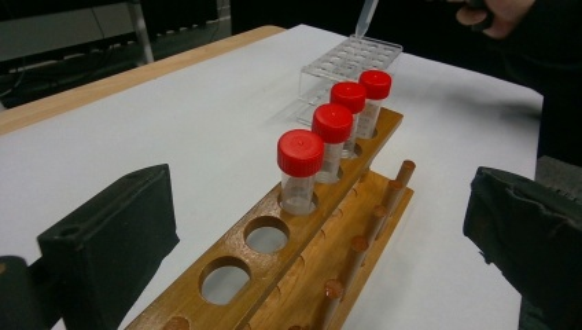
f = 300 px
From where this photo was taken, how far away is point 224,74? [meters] Somewhere near 0.478 m.
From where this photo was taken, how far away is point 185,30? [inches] 94.2 in, roughly.
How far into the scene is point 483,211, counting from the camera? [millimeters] 79 mm.
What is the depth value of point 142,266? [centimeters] About 7.2 cm from the camera.
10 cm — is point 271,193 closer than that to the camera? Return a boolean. false
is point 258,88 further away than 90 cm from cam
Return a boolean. false
